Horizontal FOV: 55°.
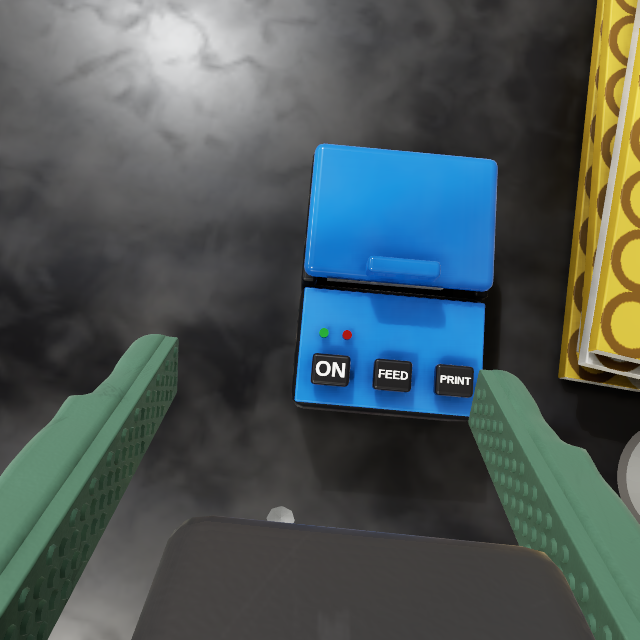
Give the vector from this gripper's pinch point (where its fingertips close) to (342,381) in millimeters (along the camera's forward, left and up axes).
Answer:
(86, -8, -9)

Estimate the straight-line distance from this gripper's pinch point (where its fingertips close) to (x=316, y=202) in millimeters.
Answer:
118

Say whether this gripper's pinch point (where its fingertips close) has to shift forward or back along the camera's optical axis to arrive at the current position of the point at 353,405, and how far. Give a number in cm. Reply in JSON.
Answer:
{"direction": "forward", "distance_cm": 9.3}

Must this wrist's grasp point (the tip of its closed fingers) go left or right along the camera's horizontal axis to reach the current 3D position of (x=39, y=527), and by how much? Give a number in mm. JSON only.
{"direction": "left", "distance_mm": 43}

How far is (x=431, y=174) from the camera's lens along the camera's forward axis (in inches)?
10.56

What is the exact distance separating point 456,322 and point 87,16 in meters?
0.26

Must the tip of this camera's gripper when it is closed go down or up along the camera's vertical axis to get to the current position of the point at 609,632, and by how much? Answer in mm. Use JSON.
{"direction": "down", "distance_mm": 28}

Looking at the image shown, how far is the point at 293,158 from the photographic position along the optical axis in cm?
32.9

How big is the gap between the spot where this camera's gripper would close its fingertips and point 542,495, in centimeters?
6.8

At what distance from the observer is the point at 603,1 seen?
340 mm

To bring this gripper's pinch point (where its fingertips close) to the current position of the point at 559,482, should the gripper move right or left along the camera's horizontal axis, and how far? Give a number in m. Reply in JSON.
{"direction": "right", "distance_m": 0.044}

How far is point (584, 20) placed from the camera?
1.140 feet

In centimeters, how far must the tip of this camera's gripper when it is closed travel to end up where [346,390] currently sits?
9.6

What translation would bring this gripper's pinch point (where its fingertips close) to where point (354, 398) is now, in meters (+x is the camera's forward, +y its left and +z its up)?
(0.094, -0.013, -0.017)

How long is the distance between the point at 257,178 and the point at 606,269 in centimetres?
17.8

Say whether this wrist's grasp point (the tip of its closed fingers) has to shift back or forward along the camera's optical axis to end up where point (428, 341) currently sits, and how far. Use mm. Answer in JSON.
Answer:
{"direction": "forward", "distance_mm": 99}

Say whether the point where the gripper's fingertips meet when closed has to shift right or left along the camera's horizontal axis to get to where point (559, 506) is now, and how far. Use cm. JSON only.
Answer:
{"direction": "right", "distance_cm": 4.1}

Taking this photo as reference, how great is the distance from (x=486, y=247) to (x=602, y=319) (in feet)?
0.21

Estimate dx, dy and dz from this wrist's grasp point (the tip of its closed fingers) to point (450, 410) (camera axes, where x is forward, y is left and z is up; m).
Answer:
(0.094, -0.054, -0.022)

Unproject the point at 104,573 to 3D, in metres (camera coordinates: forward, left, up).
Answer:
(0.292, 0.103, -0.121)
